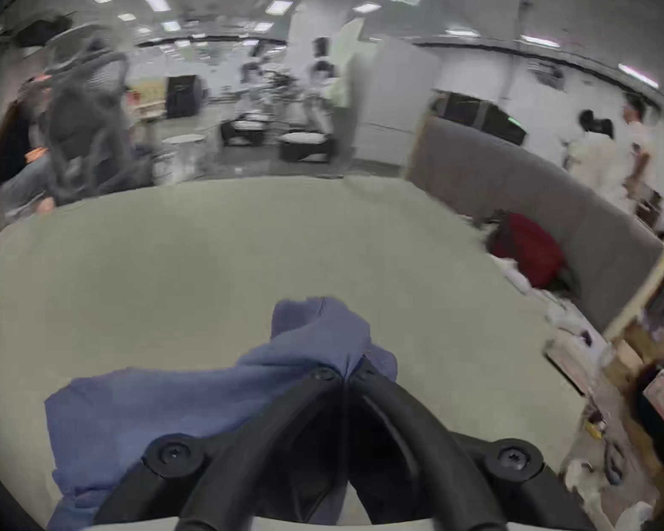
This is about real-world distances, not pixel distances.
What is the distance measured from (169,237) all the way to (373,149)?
9.895 ft

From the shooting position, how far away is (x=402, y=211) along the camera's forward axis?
0.82 metres

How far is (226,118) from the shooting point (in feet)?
9.16

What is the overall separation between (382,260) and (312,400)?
499 millimetres

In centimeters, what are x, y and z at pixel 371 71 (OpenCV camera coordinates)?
(43.4, -229.0, 222.0)

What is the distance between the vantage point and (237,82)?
2.48m

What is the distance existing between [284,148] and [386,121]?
138.7 cm

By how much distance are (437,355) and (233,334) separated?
32.8cm

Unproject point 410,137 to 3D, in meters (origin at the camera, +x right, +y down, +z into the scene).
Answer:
(1.074, -1.780, 2.937)

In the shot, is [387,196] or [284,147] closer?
[387,196]

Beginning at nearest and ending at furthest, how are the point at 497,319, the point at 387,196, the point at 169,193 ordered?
the point at 497,319 < the point at 169,193 < the point at 387,196

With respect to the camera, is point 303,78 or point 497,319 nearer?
point 497,319

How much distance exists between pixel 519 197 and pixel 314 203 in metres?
0.69

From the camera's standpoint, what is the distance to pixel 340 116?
289.6 centimetres

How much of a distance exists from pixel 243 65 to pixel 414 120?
8.024 ft

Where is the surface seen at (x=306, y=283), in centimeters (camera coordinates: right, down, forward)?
(-4.8, 3.5, 45.5)

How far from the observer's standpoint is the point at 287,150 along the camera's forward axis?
8.225 ft

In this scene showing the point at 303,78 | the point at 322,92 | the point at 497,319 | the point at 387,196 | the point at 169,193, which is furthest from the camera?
the point at 322,92

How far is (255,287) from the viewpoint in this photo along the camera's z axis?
0.43 m

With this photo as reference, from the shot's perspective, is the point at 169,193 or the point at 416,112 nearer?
the point at 169,193

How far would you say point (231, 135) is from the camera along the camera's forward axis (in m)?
2.85

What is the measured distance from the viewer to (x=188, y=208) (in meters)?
0.61

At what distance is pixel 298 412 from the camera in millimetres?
72
